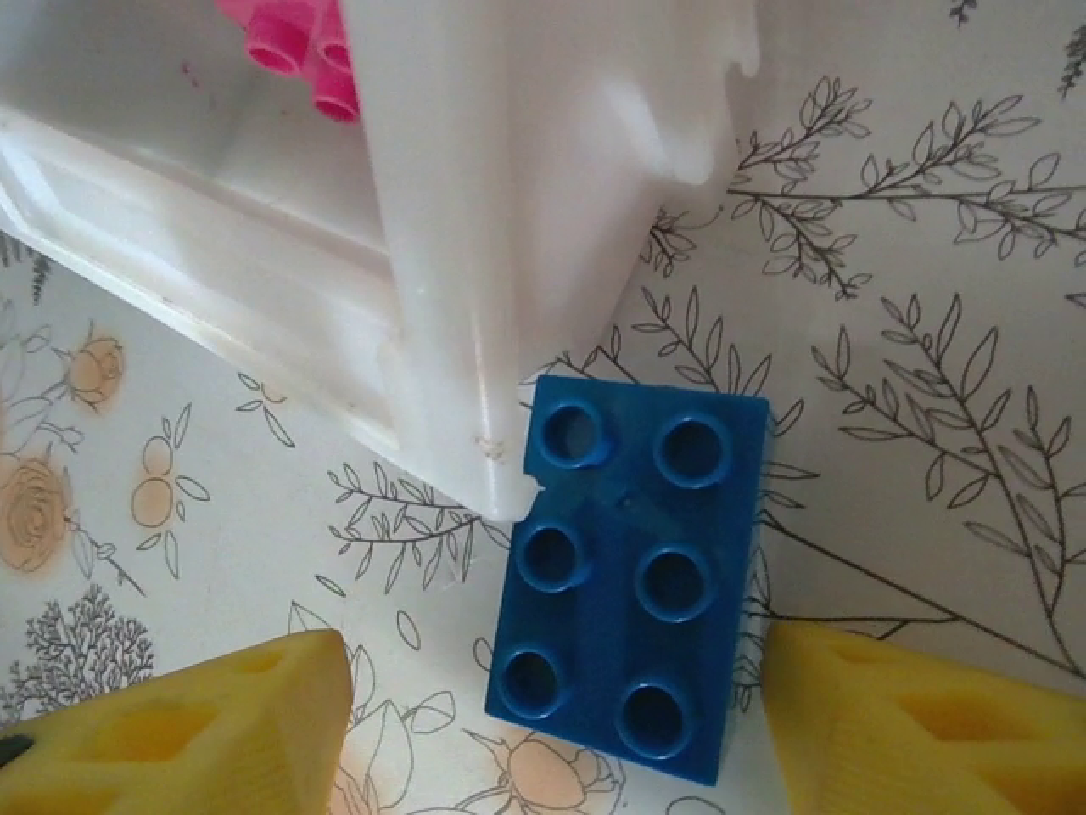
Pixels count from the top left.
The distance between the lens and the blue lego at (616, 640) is 83 millimetres.
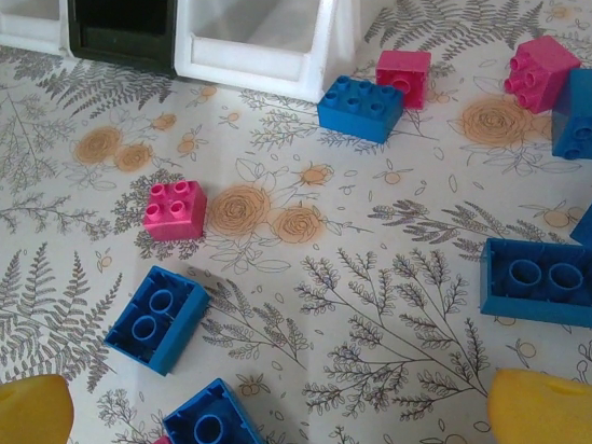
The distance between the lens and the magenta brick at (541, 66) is 240 millimetres.
